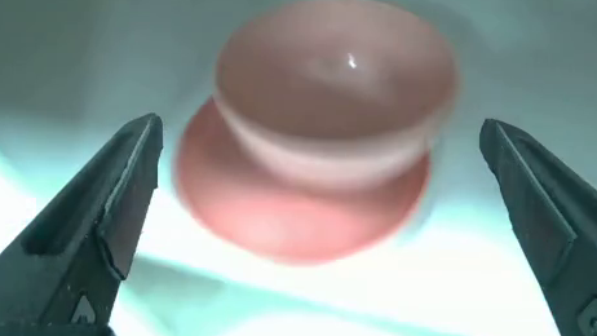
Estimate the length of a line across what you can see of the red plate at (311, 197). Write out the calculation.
True span ≈ 16.5 cm
Edge pixels: (176, 164), (405, 221)
Span in pixels = √((405 − 176)² + (221 − 164)²) = 236 px
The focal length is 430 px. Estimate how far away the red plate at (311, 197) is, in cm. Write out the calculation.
Depth = focal length × true span ÷ span in pixels = 430 × 16.5 ÷ 236 = 30.1 cm
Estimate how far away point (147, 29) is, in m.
0.423
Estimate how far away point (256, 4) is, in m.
0.444
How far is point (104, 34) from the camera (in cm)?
41.3
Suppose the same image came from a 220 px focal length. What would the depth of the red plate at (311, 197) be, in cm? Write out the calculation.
Depth = focal length × true span ÷ span in pixels = 220 × 16.5 ÷ 236 = 15.4 cm
